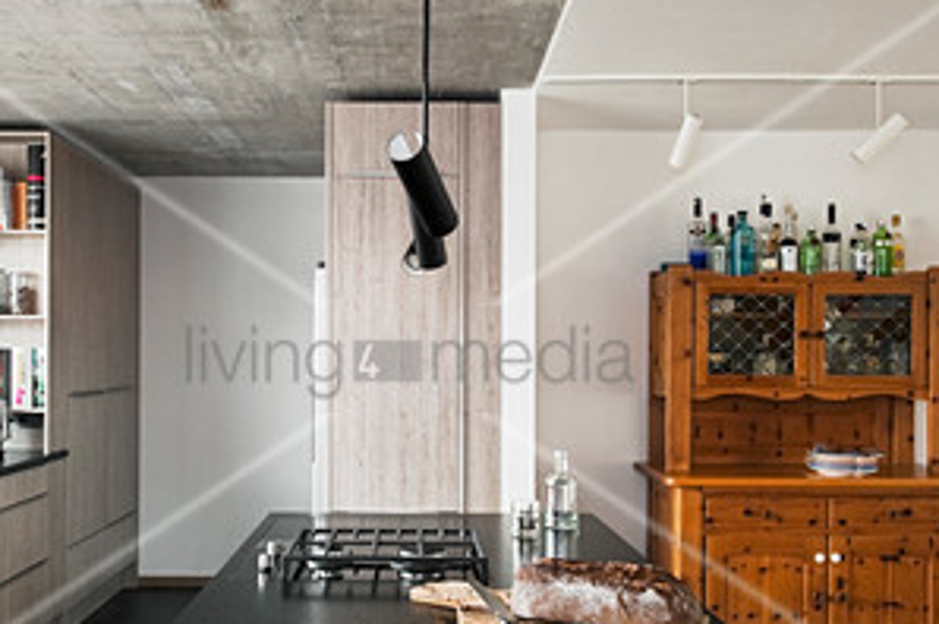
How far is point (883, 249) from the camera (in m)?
5.076
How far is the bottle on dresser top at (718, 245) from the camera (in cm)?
508.6
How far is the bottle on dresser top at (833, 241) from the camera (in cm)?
517.2
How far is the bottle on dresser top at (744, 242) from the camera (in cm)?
504.3
